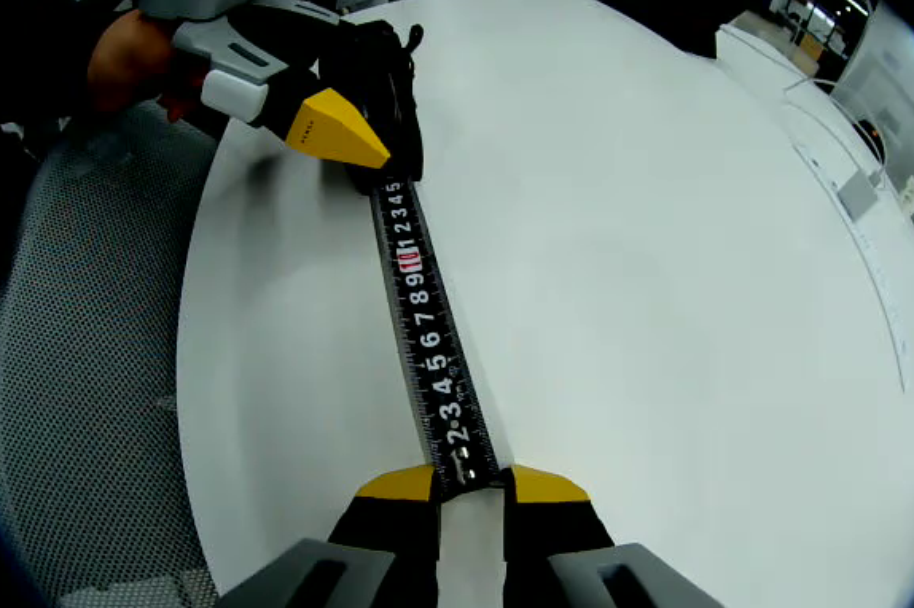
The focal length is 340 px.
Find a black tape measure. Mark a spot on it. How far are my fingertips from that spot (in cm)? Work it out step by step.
Where the fingertips would meet: pixel (482, 453), depth ≈ 12.5 cm
Black tape measure: pixel (446, 408), depth ≈ 11.4 cm
Forward = object depth - fingertip depth = 11.4 - 12.5 = -1.1 cm
Right of the fingertips ≈ -1.3 cm
Down from the fingertips ≈ -2.4 cm
Distance = sqrt(forward^2 + right^2 + down^2) = sqrt((-1.1)^2 + (-1.3)^2 + (-2.4)^2) = 2.9 cm
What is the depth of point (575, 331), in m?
0.14
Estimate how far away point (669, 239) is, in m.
0.16
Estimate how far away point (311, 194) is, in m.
0.18
